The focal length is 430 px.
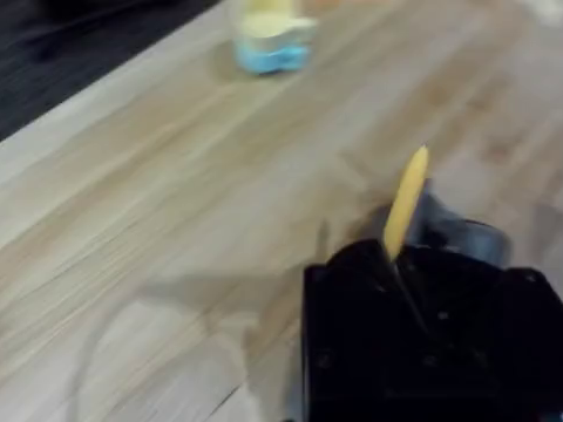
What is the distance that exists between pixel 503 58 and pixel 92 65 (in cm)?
130.1

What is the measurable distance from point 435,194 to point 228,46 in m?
0.279

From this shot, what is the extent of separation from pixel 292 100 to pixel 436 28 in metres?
0.217

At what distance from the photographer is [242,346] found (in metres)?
0.374

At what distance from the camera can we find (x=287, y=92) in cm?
46.8

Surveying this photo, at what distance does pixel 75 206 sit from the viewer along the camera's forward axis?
399 mm

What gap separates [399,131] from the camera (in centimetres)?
46.8

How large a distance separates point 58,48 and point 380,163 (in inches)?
54.10

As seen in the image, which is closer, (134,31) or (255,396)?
(255,396)

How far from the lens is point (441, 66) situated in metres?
0.506

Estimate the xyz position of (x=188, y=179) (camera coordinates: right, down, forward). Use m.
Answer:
(-0.091, -0.030, 0.421)

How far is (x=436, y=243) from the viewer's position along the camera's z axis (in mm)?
394

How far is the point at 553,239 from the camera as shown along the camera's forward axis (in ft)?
1.462

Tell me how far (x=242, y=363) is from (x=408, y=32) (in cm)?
42.4

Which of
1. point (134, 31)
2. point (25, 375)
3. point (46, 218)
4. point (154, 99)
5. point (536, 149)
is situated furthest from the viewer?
point (134, 31)

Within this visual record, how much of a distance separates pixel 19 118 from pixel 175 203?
1195 mm

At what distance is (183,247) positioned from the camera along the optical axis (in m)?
0.397

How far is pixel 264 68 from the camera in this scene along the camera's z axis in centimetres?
45.6

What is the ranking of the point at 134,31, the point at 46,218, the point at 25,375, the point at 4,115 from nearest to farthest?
the point at 25,375 < the point at 46,218 < the point at 4,115 < the point at 134,31

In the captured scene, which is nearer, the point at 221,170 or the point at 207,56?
the point at 221,170

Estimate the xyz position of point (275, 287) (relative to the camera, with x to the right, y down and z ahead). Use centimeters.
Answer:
(-0.6, 7.1, 39.4)

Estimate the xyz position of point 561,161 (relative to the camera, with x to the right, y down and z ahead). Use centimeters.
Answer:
(32.0, -5.7, 48.0)

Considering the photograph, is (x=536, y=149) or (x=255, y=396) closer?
(x=255, y=396)
